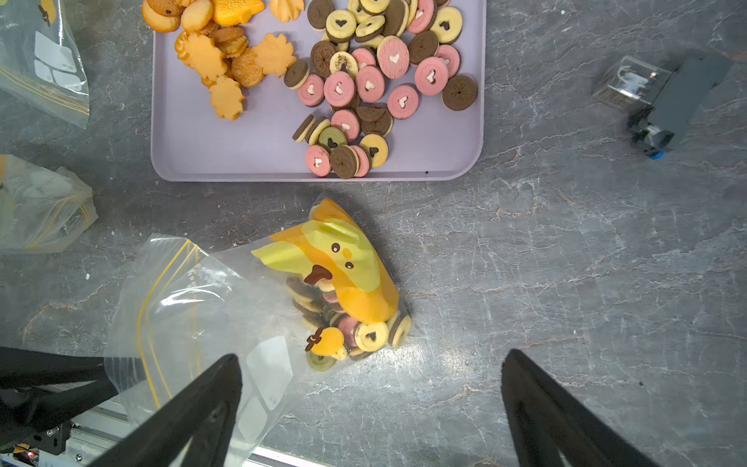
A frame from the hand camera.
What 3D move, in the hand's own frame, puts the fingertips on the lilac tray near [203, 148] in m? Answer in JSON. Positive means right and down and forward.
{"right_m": -0.203, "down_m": -0.024, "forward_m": 0.261}
